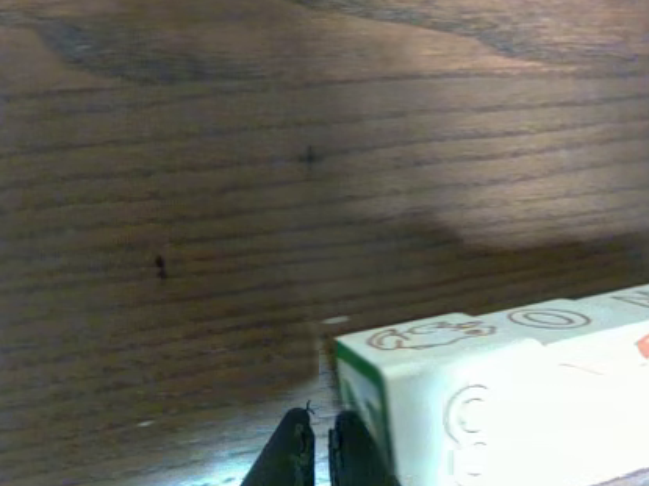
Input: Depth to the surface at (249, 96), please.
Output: Its depth is about 4.2 inches.
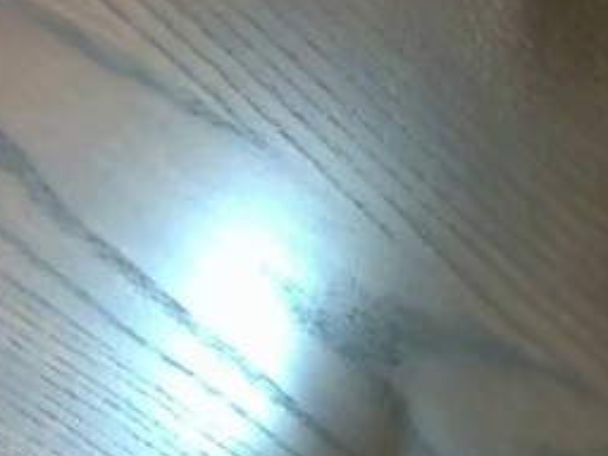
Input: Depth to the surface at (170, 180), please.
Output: Its depth is about 10.9 inches.
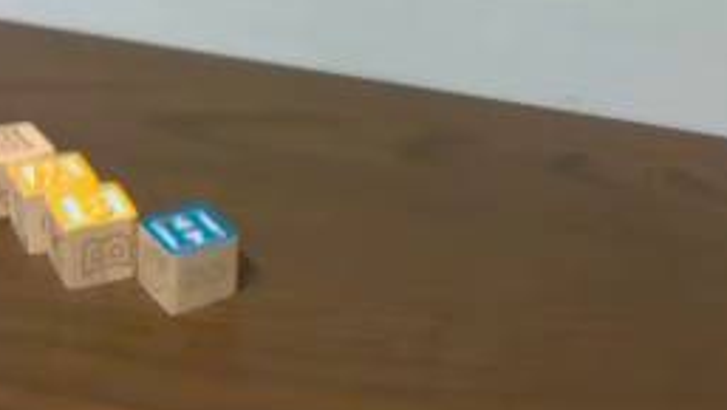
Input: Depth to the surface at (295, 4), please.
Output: Its depth is about 23.8 inches.
